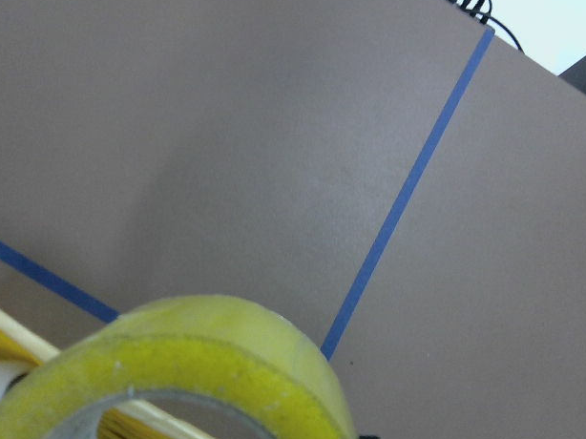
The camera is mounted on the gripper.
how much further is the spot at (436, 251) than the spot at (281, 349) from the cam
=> Along the optical axis, the spot at (436, 251) is offset behind the spot at (281, 349) by 10 inches.
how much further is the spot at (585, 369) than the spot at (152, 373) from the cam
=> Along the optical axis, the spot at (585, 369) is offset behind the spot at (152, 373) by 10 inches.
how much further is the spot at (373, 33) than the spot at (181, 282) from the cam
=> Along the optical axis, the spot at (373, 33) is offset behind the spot at (181, 282) by 4 inches.
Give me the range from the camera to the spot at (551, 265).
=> Judging by eye, the spot at (551, 265) is 15 inches from the camera.
